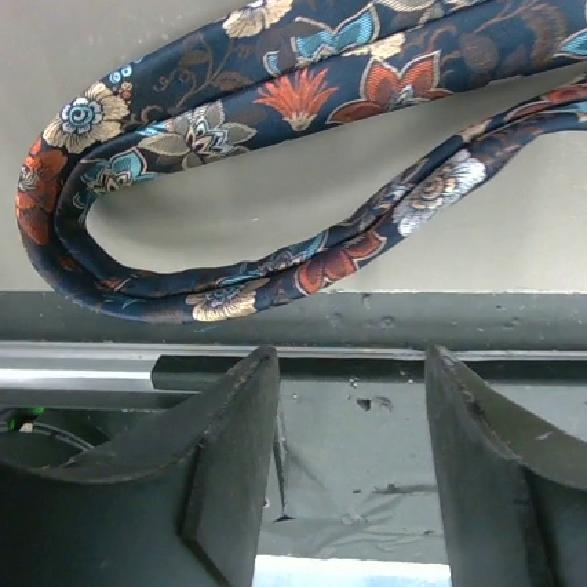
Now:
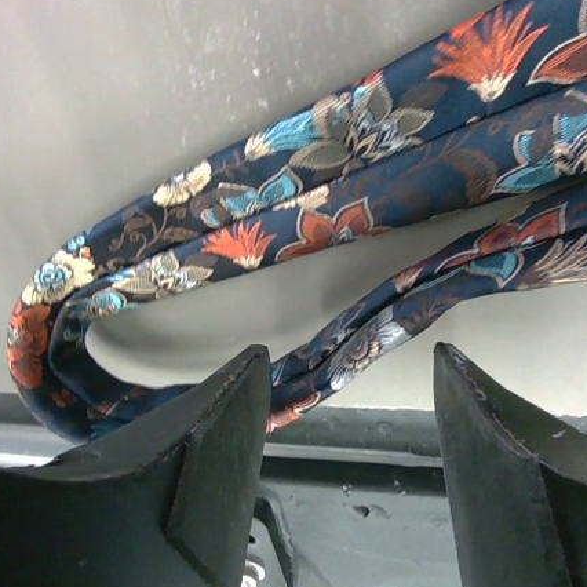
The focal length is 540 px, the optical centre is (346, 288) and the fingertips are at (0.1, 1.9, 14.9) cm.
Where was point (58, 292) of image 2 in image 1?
[80, 141]
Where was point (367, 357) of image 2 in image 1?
[441, 196]
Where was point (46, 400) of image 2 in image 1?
[53, 261]
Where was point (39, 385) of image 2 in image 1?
[46, 243]
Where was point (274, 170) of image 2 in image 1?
[358, 6]
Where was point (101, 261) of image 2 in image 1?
[137, 108]
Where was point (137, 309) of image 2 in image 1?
[154, 180]
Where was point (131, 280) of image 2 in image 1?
[164, 136]
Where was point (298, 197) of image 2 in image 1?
[370, 45]
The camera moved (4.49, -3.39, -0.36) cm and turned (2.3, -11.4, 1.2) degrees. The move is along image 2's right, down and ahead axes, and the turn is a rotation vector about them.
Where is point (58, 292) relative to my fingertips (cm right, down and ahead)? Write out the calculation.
Same point in image 1: (80, 141)
Lens distortion: small
With the camera's turn undone = (80, 141) rotated by (-2.3, 11.4, -1.2) degrees = (202, 178)
Parallax in x = 202 − 58 = 144 px
Pixels from centre = 202 − 346 = -144 px
Depth = (focal length × move right − pixels from centre × move ahead) / parallax = (540 × 4.49 − (-144) × (-0.36)) / 144 = (2424.6 − 51.84) / 144 = 2372.76 / 144 = 16.5 cm
Right of the camera = (x − centre x) × depth / focal length = (58 − 346) × 16.5 / 540 = -8.8 cm
Down from the camera = (y − centre y) × depth / focal length = (292 − 288) × 16.5 / 540 = 0.1 cm
From the fingertips = (right, down, depth) − fingertips = (-8.8, 0.1, 16.5) − (0.1, 1.9, 14.9) = (-8.9, -1.8, 1.6) cm
If I closed now, would that point be between the fingertips? no
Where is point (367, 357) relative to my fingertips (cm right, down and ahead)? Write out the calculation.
Same point in image 1: (441, 196)
Lens distortion: small
With the camera's turn undone = (441, 196) rotated by (-2.3, 11.4, -1.2) degrees = (555, 210)
Parallax in x = 555 − 367 = 188 px
Pixels from centre = 555 − 346 = 209 px
Depth = (focal length × move right − pixels from centre × move ahead) / parallax = (540 × 4.49 − 209 × (-0.36)) / 188 = (2424.6 − (-75.24)) / 188 = 2499.84 / 188 = 13.3 cm
Right of the camera = (x − centre x) × depth / focal length = (367 − 346) × 13.3 / 540 = 0.5 cm
Down from the camera = (y − centre y) × depth / focal length = (357 − 288) × 13.3 / 540 = 1.7 cm
From the fingertips = (right, down, depth) − fingertips = (0.5, 1.7, 13.3) − (0.1, 1.9, 14.9) = (0.4, -0.2, -1.6) cm
If I closed now, would that point be between the fingertips? maybe
